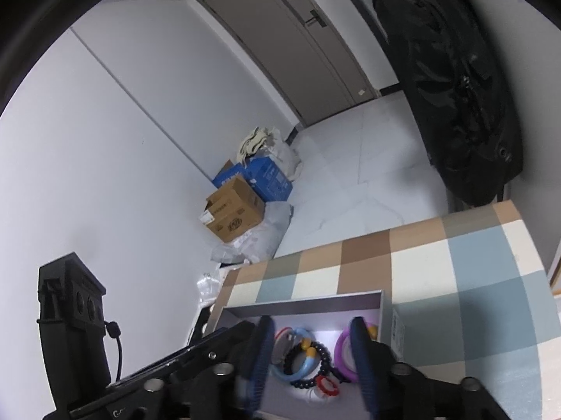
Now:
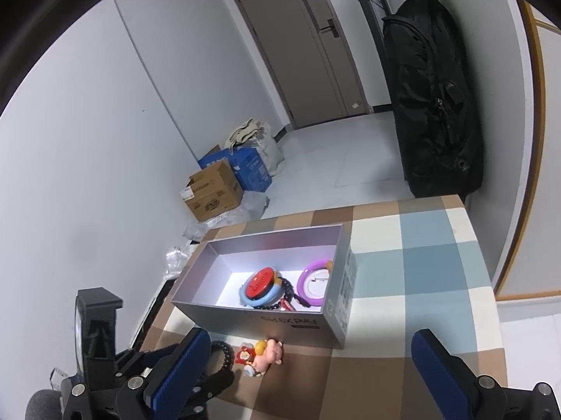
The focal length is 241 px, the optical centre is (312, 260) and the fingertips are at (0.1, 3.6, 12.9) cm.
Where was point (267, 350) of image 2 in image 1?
out of view
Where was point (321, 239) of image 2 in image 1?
[359, 304]
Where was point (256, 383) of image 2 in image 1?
out of view
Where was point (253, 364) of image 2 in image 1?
out of view
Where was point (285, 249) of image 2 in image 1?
[315, 313]
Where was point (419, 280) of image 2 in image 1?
[480, 338]
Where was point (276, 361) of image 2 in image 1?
out of view
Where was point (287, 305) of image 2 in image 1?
[325, 382]
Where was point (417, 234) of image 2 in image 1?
[472, 266]
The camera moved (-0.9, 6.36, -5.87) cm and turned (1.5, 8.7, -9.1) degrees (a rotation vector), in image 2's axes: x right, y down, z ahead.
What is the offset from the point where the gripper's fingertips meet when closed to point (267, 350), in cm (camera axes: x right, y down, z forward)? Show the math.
Same point in image 1: out of view, so can't triangulate
Depth by eye ≈ 20.5 cm
Right of the camera ≈ -4.1 cm
Down from the camera ≈ 8.1 cm
From the fingertips = (right, down, depth) − fingertips = (-4.1, 8.1, 20.5) − (0.1, 3.6, 12.9) = (-4.2, 4.5, 7.6) cm
If I closed now, would that point be between the fingertips? no
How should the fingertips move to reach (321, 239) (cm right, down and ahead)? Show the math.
Same point in image 1: (359, 304)
Lens distortion: small
With the camera's turn undone = (359, 304) rotated by (-1.5, -8.7, 9.1) degrees = (314, 314)
Shift in y = 314 − 239 = 75 px
Pixels from centre = 314 − 260 = 54 px
Depth = (focal length × move down − pixels from centre × move ahead) / shift = (241 × 6.36 − 54 × (-5.87)) / 75 = (1532.76 − (-316.98)) / 75 = 1849.74 / 75 = 24.7 cm
Right of the camera = (x − centre x) × depth / focal length = (321 − 312) × 24.7 / 241 = 0.9 cm
Down from the camera = (y − centre y) × depth / focal length = (239 − 260) × 24.7 / 241 = -2.2 cm
From the fingertips = (right, down, depth) − fingertips = (0.9, -2.2, 24.7) − (0.1, 3.6, 12.9) = (0.8, -5.8, 11.8) cm
If I closed now, would that point be between the fingertips? no
